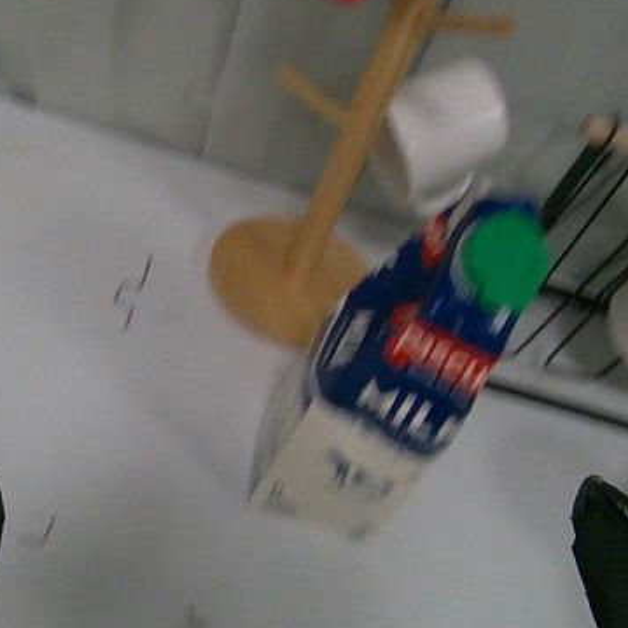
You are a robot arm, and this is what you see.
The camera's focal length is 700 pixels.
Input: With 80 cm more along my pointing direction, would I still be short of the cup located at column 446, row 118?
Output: Nope
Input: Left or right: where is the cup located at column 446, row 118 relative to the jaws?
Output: right
